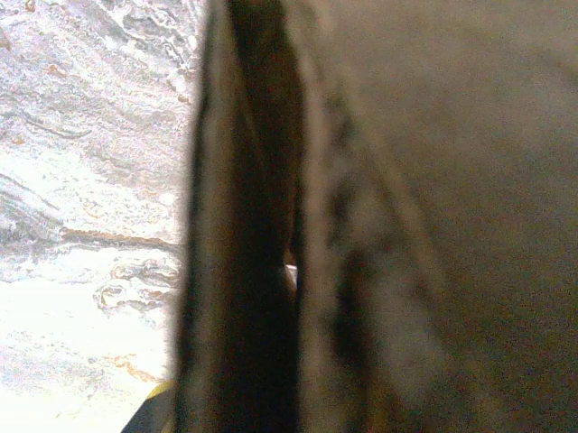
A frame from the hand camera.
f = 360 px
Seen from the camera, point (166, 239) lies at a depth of 30.3 centimetres.
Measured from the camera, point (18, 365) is 30.6 centimetres away.
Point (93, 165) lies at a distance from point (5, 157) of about 6.5 centimetres.
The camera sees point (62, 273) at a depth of 29.7 centimetres.
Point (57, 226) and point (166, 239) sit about 8.8 centimetres from each other.
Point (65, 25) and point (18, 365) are 28.6 centimetres apart.
